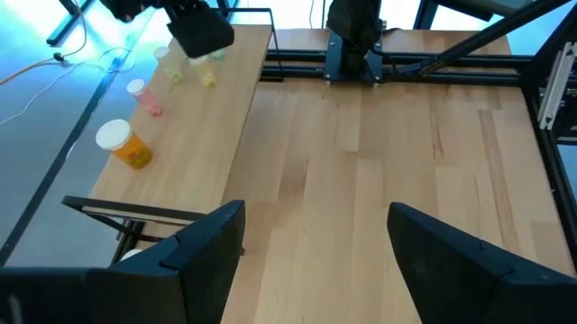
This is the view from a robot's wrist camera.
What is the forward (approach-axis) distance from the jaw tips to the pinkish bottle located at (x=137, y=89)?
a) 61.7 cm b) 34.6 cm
b)

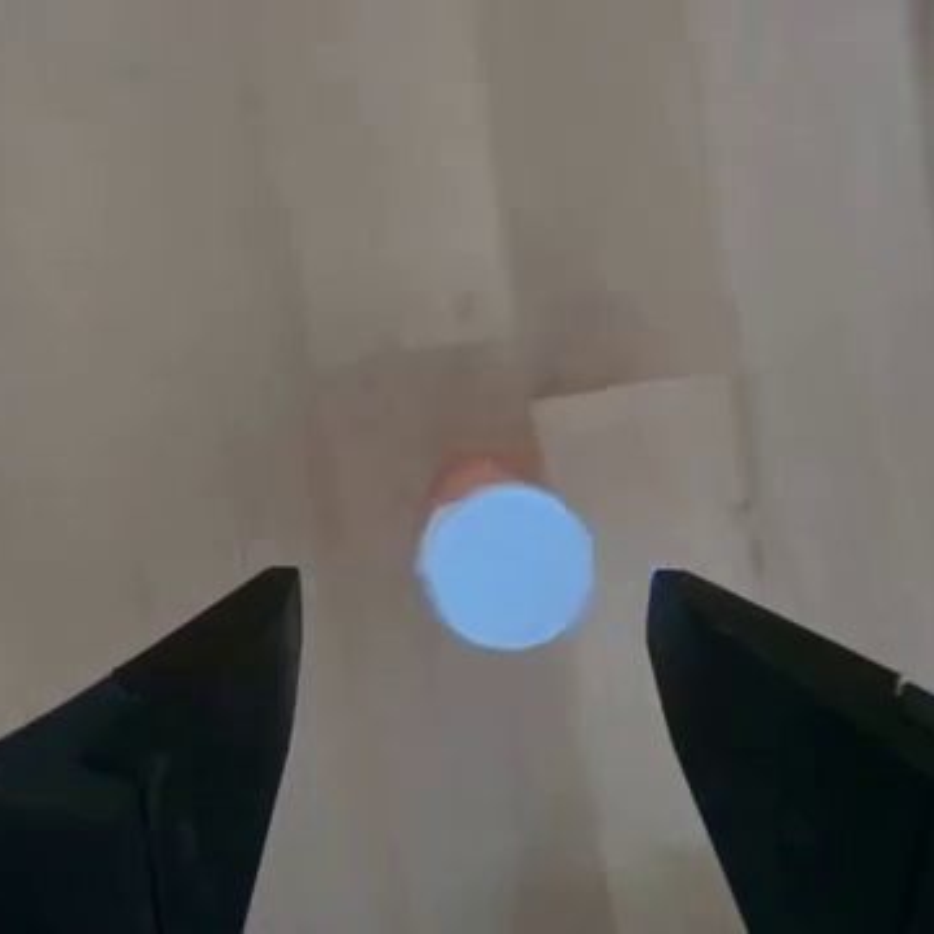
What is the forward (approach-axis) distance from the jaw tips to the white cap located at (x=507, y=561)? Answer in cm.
2.4 cm

